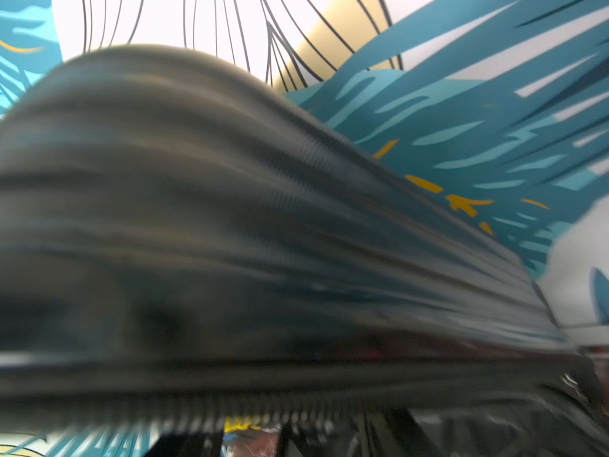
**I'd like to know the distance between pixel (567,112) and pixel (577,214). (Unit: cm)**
10 centimeters.

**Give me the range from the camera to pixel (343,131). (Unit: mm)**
222 millimeters.

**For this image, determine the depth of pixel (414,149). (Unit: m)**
0.22 meters.

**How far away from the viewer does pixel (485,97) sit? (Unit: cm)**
18 centimeters.

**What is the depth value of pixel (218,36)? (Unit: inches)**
7 inches.

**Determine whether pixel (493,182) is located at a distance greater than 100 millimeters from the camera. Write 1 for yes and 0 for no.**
1

